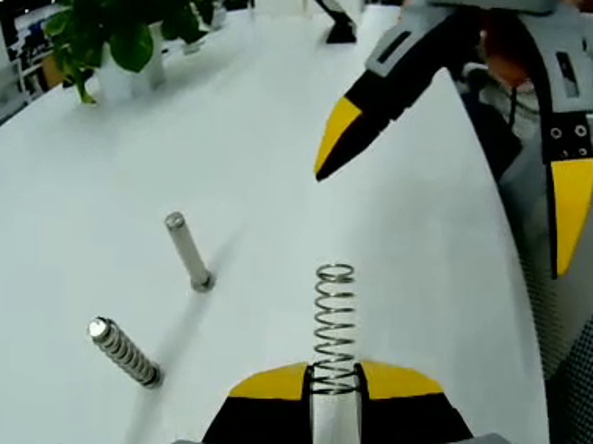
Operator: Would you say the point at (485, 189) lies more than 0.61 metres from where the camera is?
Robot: no
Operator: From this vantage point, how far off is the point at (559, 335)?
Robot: about 16.2 centimetres
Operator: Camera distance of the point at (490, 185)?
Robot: about 27.0 centimetres
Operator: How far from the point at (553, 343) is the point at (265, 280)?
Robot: about 20.5 centimetres
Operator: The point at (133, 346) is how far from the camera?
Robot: about 15.5 centimetres
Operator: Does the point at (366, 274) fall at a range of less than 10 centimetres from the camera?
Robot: no
